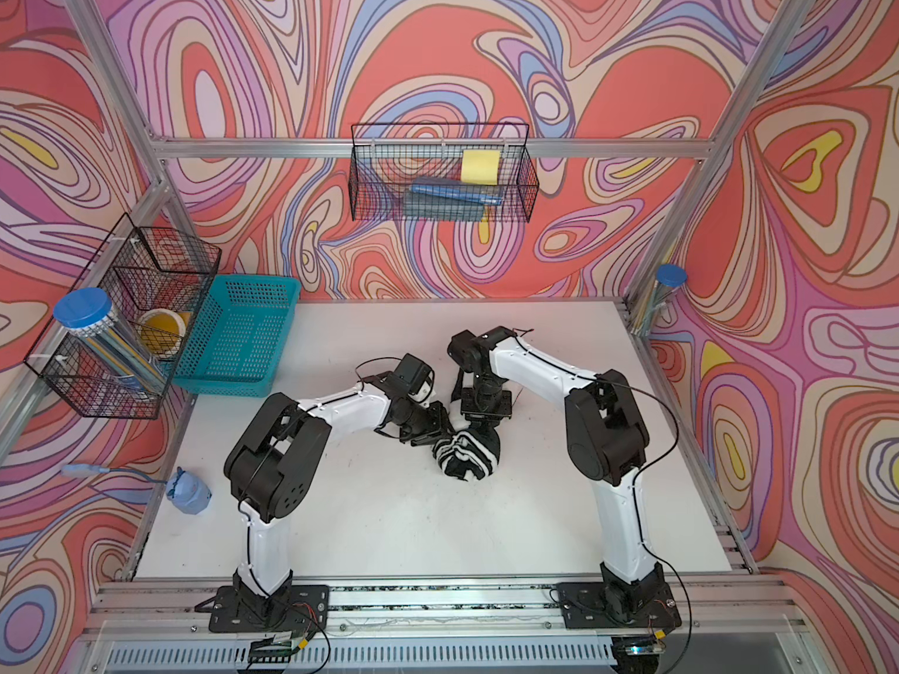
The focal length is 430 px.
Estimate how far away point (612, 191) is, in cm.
101.3
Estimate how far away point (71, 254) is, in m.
0.713
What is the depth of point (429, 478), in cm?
90.4
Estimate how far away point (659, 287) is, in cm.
105.4
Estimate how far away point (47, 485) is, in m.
0.668
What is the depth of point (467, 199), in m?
0.911
